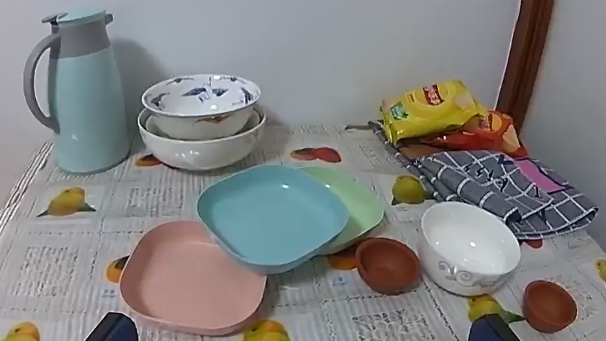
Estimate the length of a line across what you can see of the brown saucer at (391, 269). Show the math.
Real span ~ 6.9 cm
Edges: (356, 265), (420, 265)
Apparent span = 420 - 356 = 64 px
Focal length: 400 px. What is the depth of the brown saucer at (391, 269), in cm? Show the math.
Depth = focal length * real span / apparent span = 400 * 6.9 / 64 = 43.1 cm
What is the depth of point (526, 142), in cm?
81.3
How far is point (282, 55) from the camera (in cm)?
66.3
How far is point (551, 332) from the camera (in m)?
0.362
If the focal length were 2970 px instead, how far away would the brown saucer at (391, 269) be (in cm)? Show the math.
Depth = focal length * real span / apparent span = 2970 * 6.9 / 64 = 320.2 cm
